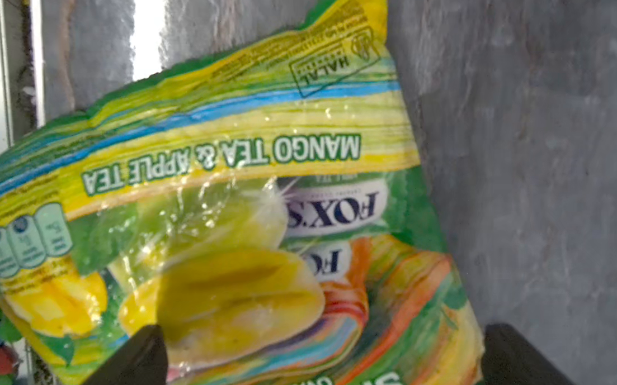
Q: Estimate depth: the spot at pixel x=161, y=318.
1) 2 centimetres
2) 23 centimetres
3) 5 centimetres
4) 10 centimetres
A: 4
Q: Tell me the distance between the spot at pixel x=559, y=379 and the spot at pixel x=202, y=333.
1) 4 centimetres
2) 8 centimetres
A: 2
Q: what is distance of the spot at pixel x=519, y=371 to the camera
1) 15 centimetres
2) 8 centimetres
A: 2
Q: Compute the norm of the vector from the spot at pixel x=519, y=371 to the spot at pixel x=18, y=300.
1) 23 centimetres
2) 12 centimetres
A: 2
Q: Estimate, in the real 3D scene, the distance from the spot at pixel x=578, y=242 to the spot at pixel x=554, y=105.
1) 5 centimetres
2) 9 centimetres
A: 1
